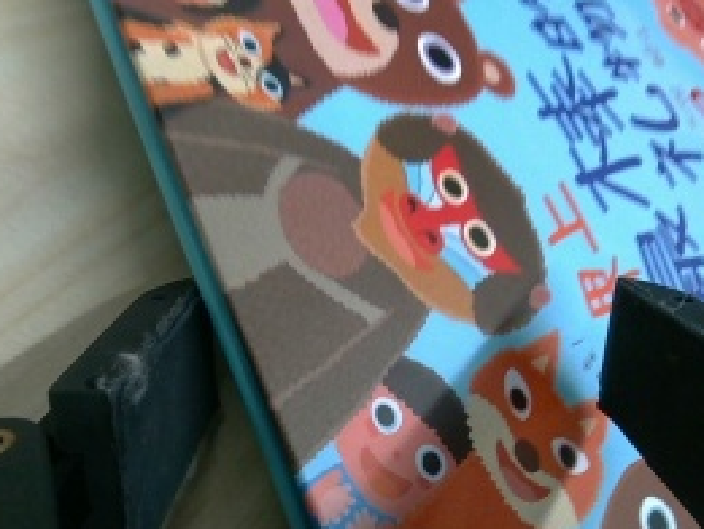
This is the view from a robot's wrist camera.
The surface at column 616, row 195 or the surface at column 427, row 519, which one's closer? the surface at column 427, row 519
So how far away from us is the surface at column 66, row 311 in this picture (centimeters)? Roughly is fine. approx. 10 centimeters
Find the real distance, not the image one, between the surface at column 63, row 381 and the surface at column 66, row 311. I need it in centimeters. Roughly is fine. approx. 4 centimeters
